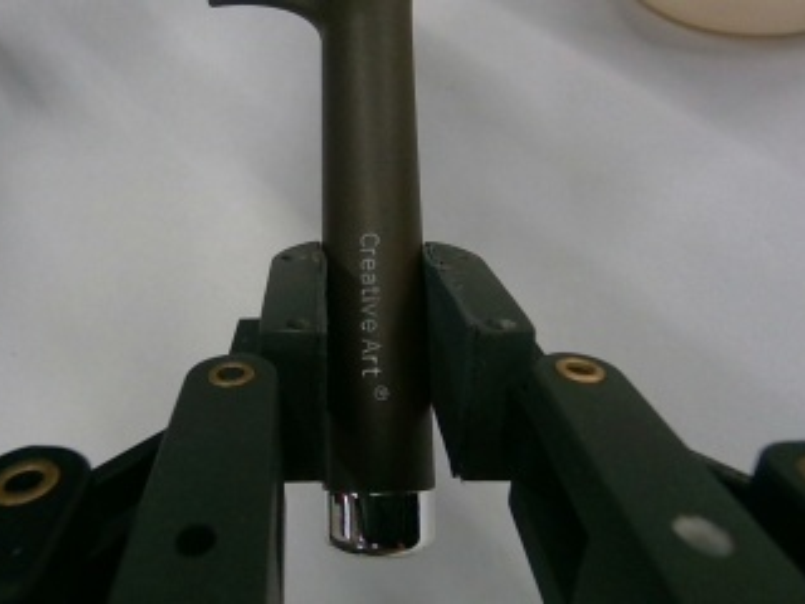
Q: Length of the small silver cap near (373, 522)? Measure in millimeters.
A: 14 mm
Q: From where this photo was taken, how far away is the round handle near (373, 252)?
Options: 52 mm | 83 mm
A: 83 mm
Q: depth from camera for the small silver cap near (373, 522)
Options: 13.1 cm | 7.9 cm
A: 7.9 cm
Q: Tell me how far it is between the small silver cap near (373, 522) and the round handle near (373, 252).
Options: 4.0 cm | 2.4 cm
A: 4.0 cm
